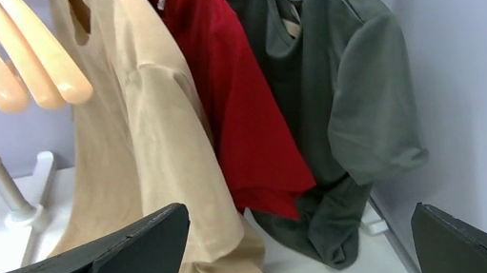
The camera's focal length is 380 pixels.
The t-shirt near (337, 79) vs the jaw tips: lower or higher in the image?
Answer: Higher.
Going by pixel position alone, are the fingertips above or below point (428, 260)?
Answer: Above.
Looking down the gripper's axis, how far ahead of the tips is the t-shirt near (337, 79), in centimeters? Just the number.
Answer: 27.4
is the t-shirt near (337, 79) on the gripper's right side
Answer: Yes.
